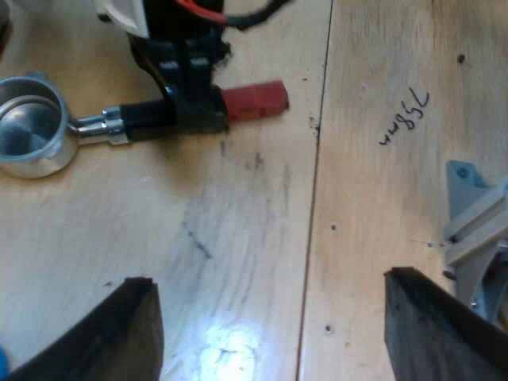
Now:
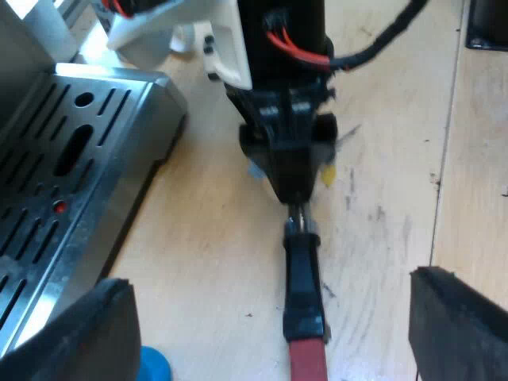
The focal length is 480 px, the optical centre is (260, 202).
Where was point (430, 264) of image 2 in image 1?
[311, 217]
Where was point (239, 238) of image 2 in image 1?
[91, 190]
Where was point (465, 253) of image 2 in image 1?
[344, 205]
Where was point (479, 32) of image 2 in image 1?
out of view
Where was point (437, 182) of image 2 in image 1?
[317, 128]
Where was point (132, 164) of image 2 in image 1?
out of view
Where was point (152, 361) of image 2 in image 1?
out of view
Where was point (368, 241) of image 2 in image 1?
[247, 193]
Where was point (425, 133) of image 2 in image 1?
[302, 71]
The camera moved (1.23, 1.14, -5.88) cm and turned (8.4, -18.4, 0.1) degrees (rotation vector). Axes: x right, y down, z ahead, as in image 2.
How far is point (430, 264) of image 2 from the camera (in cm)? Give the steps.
Same point in image 1: (311, 217)
Lens distortion: small
Corrected for the turn = (311, 217) rotated by (-8.4, 18.4, -0.1) degrees = (481, 293)
Shift in x = 481 - 430 = 51 px
Pixels from centre = 481 - 260 = 221 px
Depth = (focal length * move right - pixels from centre * move ahead) / shift = (480 * 1.23 - 221 * (-5.88)) / 51 = (590.4 - (-1299.48)) / 51 = 1889.88 / 51 = 37.1 cm
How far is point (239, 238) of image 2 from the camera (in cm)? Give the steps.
Same point in image 1: (91, 190)
Lens distortion: small
Corrected for the turn = (91, 190) rotated by (-8.4, 18.4, -0.1) degrees = (251, 260)
Shift in y = 260 - 238 = 22 px
Pixels from centre = 260 - 202 = 58 px
Depth = (focal length * move down - pixels from centre * move ahead) / shift = (480 * 1.14 - 58 * (-5.88)) / 22 = (547.2 - (-341.04)) / 22 = 888.24 / 22 = 40.4 cm
